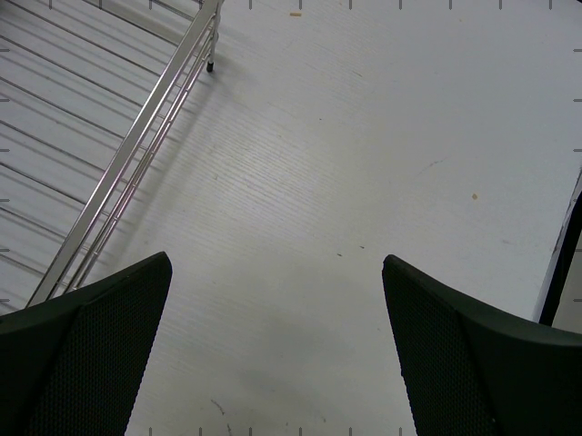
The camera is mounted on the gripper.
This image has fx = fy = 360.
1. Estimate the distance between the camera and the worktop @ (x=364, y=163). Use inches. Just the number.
13.0
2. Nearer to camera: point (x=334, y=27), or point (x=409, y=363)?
point (x=409, y=363)
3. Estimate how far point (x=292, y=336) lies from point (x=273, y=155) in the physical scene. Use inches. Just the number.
6.3
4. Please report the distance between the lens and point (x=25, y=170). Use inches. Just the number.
11.6
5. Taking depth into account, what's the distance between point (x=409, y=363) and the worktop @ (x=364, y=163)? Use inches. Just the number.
9.3
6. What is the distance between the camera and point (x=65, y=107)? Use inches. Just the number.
12.0
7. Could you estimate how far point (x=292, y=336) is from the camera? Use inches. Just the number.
11.9
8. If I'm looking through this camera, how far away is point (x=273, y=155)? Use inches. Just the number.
12.6
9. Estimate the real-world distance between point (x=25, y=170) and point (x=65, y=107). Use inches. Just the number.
2.5
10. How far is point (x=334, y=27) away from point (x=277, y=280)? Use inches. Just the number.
9.8
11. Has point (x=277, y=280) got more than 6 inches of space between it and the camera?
yes
